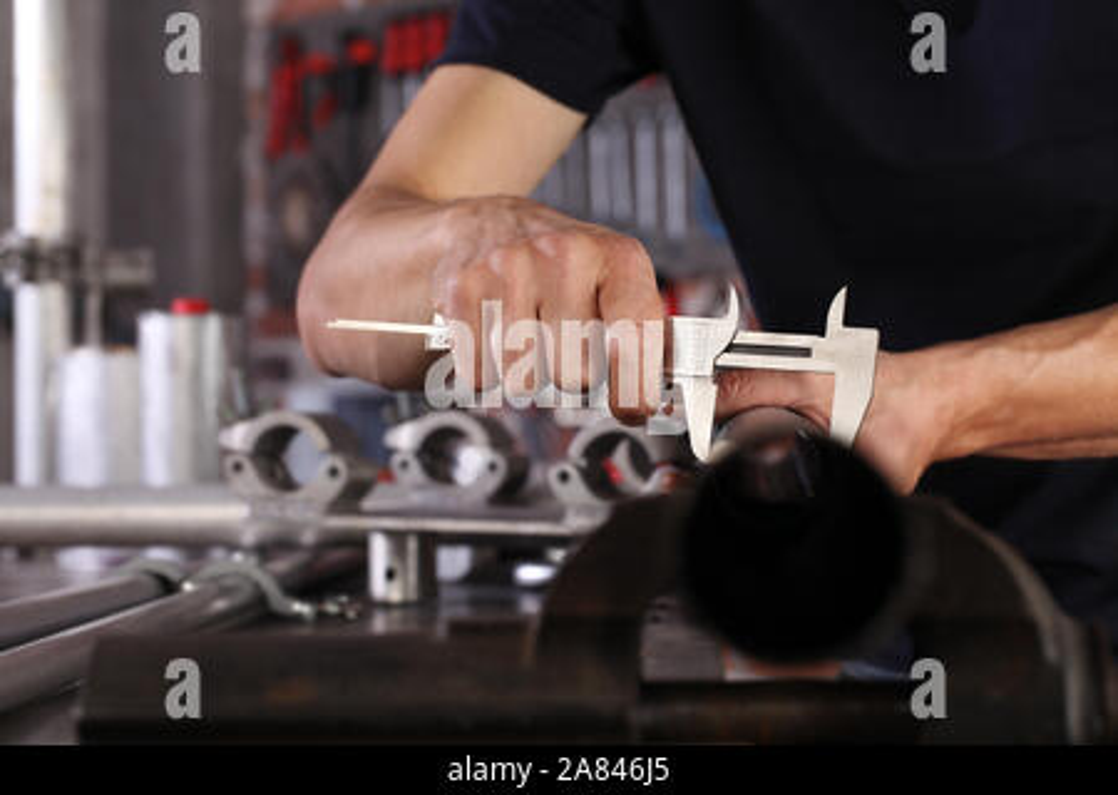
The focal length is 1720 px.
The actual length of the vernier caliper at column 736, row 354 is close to 23.6 centimetres.
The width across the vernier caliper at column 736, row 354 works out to 7.2 centimetres.
